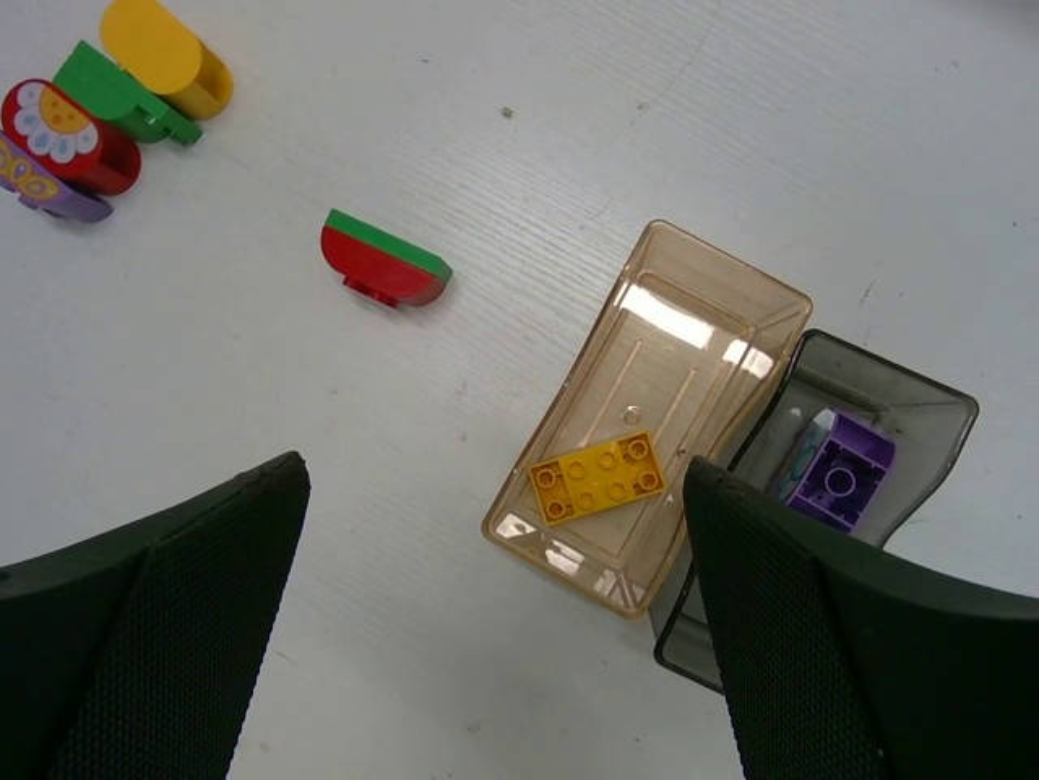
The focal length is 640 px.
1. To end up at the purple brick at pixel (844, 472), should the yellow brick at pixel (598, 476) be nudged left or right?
Right
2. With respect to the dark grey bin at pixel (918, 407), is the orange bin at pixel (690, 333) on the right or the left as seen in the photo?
Left
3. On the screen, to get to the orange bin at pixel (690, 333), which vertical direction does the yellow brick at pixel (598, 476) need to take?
Up
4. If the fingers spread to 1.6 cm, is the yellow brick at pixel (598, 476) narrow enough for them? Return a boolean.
False
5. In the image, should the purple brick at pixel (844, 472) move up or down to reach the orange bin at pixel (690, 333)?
Up
